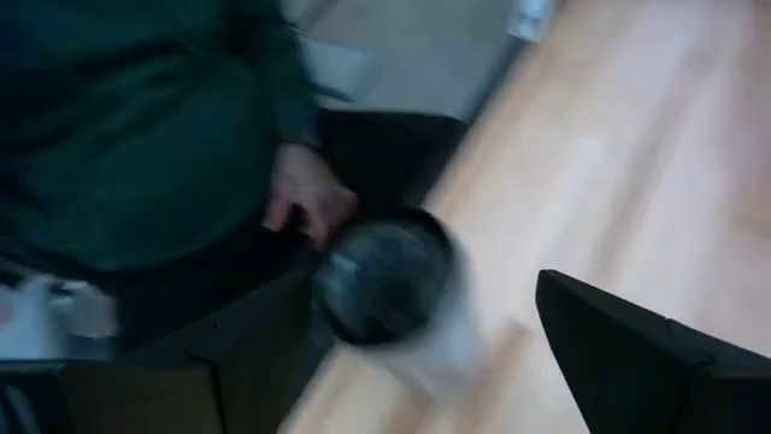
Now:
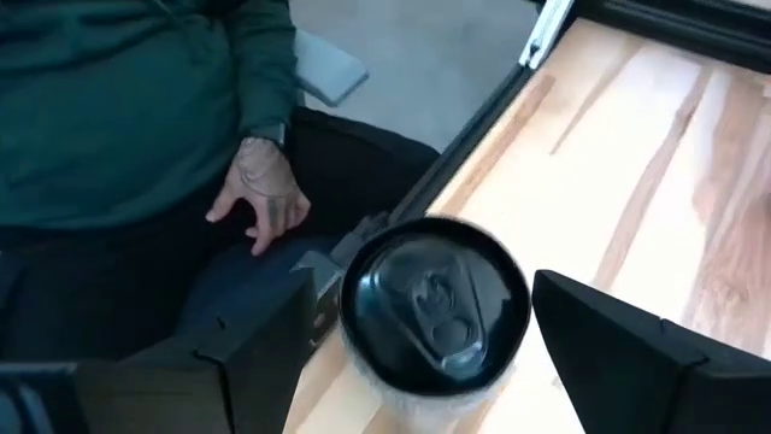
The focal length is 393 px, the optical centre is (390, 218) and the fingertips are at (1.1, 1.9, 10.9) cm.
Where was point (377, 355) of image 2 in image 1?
[352, 332]
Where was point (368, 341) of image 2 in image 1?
[340, 323]
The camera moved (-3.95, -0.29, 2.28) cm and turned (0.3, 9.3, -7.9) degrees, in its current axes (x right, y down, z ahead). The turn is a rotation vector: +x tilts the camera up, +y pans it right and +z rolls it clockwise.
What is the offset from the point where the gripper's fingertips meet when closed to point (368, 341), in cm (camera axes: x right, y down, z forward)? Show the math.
Match in image 1: (340, 323)
Lens distortion: small
Corrected for the turn = (340, 323) rotated by (-0.3, -9.3, 7.9) degrees = (258, 317)
Parallax in x = 258 - 368 = -110 px
Pixels from centre = 258 - 390 = -132 px
Depth = (focal length × move right - pixels from centre × move ahead) / parallax = (393 × (-3.95) - (-132) × 2.28) / (-110) = (-1552.35 - (-300.96)) / (-110) = -1251.39 / (-110) = 11.4 cm
Right of the camera = (x - centre x) × depth / focal length = (368 - 390) × 11.4 / 393 = -0.6 cm
Down from the camera = (y - centre y) × depth / focal length = (341 - 218) × 11.4 / 393 = 3.6 cm
From the fingertips = (right, down, depth) - fingertips = (-0.6, 3.6, 11.4) - (1.1, 1.9, 10.9) = (-1.7, 1.7, 0.5) cm
Would the fingertips close on that exact spot? maybe
